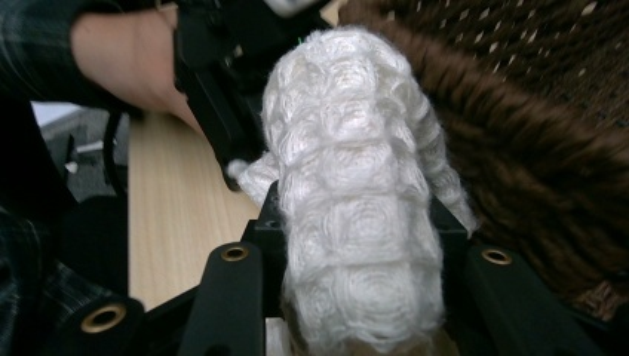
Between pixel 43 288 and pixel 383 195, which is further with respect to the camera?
pixel 43 288

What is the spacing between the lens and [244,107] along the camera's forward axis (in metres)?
0.151

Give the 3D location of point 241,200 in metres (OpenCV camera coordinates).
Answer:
(-0.046, 0.015, 0.205)

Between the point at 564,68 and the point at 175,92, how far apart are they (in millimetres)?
267

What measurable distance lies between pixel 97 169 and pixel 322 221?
1286 mm

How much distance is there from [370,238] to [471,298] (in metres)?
0.028

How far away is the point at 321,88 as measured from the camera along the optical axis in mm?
75

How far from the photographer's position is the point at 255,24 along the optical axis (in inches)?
4.90

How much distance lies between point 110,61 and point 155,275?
0.404ft

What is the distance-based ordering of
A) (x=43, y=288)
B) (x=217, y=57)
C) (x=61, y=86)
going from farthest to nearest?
(x=43, y=288) > (x=61, y=86) > (x=217, y=57)

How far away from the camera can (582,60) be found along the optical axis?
24.7 centimetres

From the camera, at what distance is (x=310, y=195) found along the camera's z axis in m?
0.068

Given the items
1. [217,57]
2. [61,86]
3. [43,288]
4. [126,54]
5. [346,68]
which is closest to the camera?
[346,68]

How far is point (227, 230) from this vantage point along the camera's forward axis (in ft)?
0.633

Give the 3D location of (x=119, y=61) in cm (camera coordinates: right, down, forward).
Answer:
(-10.9, -6.5, 18.0)

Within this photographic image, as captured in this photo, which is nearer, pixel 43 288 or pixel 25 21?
pixel 25 21

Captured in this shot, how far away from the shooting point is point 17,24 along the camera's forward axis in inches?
7.22

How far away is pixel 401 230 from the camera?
0.061 meters

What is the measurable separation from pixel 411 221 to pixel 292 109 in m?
0.038

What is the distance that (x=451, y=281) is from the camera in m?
0.074

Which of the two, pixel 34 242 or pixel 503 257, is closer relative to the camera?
pixel 503 257

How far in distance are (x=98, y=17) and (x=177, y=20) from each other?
0.264ft

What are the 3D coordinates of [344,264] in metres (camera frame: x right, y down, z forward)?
(0.006, 0.016, 0.060)
